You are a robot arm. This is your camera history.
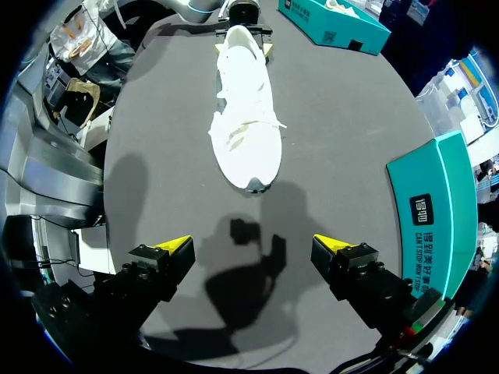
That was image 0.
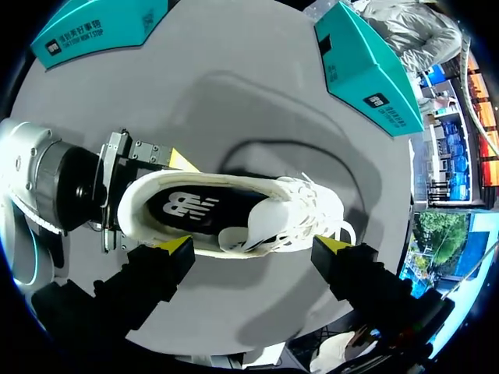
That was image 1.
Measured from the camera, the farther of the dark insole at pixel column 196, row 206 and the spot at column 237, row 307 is the spot at column 237, row 307.
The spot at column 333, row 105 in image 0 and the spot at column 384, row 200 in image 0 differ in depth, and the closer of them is the spot at column 384, row 200 in image 0.
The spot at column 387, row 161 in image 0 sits 0.26 meters from the camera.
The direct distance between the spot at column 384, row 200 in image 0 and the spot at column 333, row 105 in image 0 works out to 0.22 meters.
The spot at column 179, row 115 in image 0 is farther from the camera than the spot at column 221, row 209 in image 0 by 0.04 meters.
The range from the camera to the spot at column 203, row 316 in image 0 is 0.21 meters.
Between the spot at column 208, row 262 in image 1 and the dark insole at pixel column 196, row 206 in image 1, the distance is 0.10 meters.
